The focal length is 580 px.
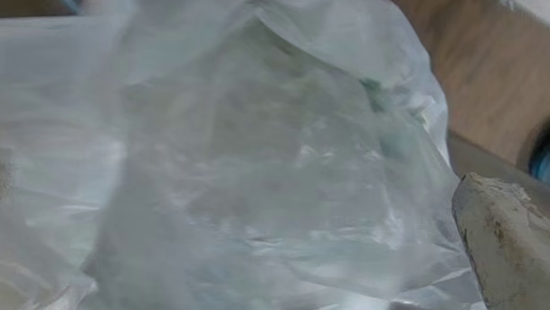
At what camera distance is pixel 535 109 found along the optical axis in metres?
0.82

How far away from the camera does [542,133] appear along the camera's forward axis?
0.86 metres

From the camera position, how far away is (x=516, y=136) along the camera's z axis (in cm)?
83.1

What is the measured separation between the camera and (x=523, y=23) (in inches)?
29.09

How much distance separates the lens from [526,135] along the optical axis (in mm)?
841
